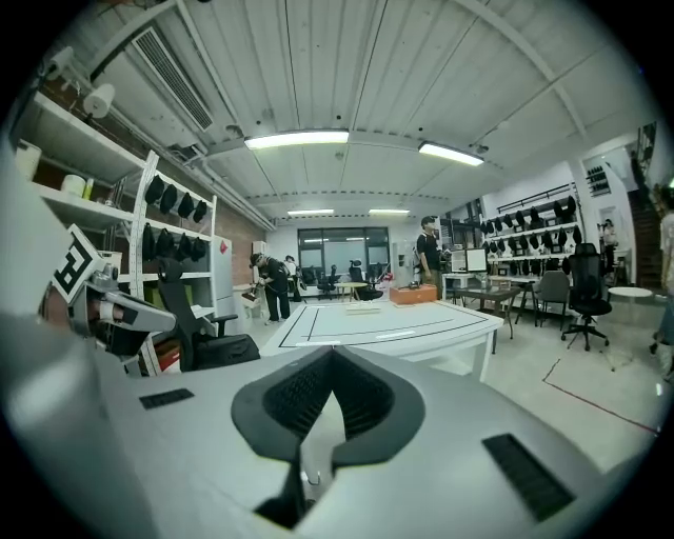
Could you estimate how far the spot at pixel (230, 207) is from the camera (metres)?
Answer:
2.99
Could you estimate how far the spot at pixel (203, 207) is from the camera (metres)?
Answer:
1.33
Could you estimate how far the spot at pixel (414, 324) is from the camera (metres)?
Answer:
0.51
Could you estimate how far the spot at pixel (413, 186) is from the camera (metres)?
Answer:
3.32
Could you estimate how far the spot at pixel (373, 225) is from the camera (metres)?
Answer:
4.63
Could you estimate how far the spot at pixel (457, 141) is from the camera (metres)?
Answer:
1.69
